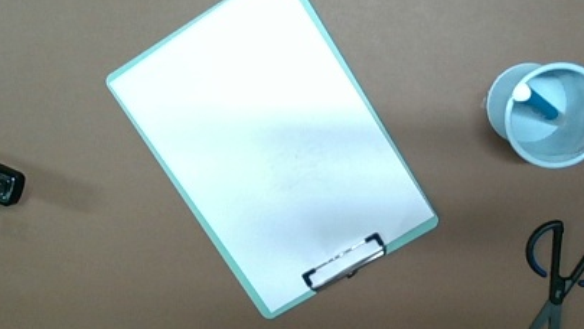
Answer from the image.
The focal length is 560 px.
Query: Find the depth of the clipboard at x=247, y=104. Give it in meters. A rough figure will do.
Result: 0.58
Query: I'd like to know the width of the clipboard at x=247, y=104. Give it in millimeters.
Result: 222
